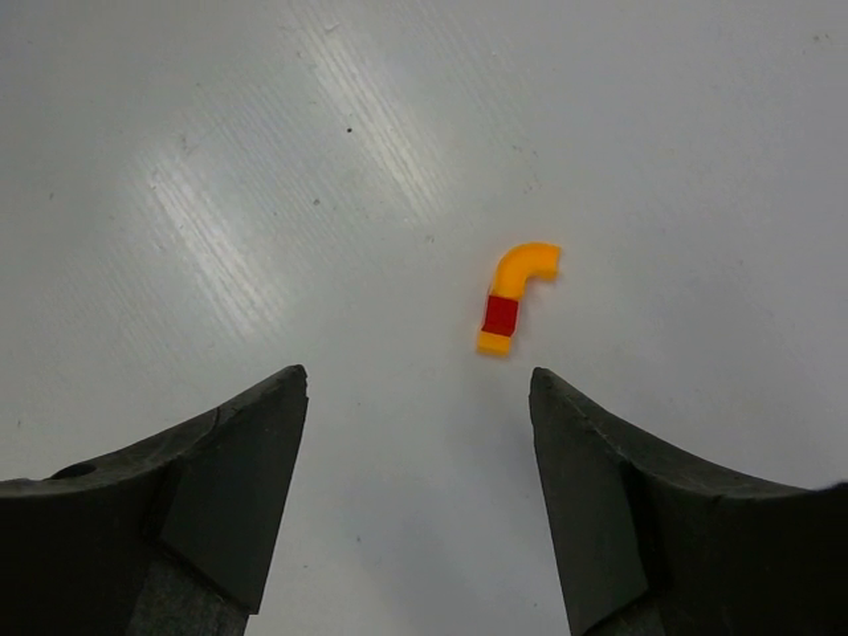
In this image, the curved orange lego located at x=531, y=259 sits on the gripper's right.
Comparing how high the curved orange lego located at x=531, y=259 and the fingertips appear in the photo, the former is higher.
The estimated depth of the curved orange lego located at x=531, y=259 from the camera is 10.5 in.
